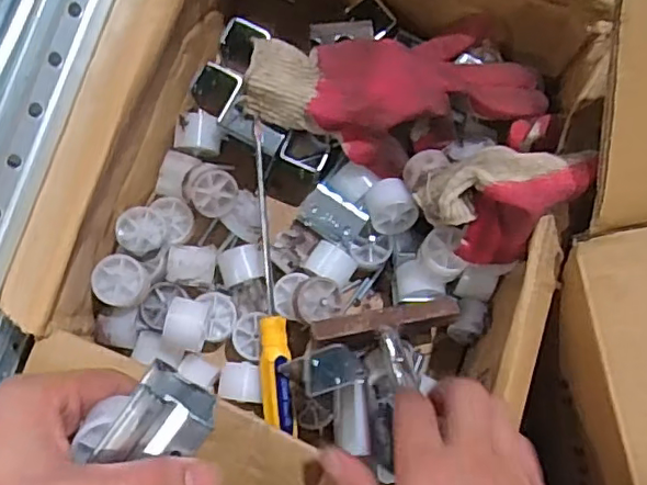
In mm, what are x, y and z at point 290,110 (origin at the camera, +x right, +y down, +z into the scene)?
(-23, -92, 439)

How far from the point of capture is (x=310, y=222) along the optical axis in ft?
1.52

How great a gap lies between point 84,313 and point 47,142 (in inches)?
4.64

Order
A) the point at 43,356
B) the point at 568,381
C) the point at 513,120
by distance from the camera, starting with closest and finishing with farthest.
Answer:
the point at 43,356
the point at 568,381
the point at 513,120

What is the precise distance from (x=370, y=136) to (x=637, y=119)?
17.0 centimetres

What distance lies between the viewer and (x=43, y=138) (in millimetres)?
420

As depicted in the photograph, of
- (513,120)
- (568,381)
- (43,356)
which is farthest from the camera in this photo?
(513,120)

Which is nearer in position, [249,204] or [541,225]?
[541,225]

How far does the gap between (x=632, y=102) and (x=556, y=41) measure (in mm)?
93

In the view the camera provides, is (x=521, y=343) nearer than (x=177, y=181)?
Yes

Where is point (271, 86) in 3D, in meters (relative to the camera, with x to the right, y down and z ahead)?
(-0.036, -0.109, 0.437)

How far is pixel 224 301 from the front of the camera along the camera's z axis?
463mm

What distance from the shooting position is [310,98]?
43.5cm

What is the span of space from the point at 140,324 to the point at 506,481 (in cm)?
27.0

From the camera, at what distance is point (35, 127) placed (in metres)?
0.41

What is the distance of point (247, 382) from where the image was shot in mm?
447

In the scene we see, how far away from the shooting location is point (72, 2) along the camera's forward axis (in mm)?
423

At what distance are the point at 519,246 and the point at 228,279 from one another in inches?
8.08

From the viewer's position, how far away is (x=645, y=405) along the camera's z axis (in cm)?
35.0

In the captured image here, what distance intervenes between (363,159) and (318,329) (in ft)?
0.41

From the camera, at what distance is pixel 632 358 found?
1.163 feet

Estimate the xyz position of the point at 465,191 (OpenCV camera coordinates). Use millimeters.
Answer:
(91, -33, 403)

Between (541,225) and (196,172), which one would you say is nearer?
(541,225)
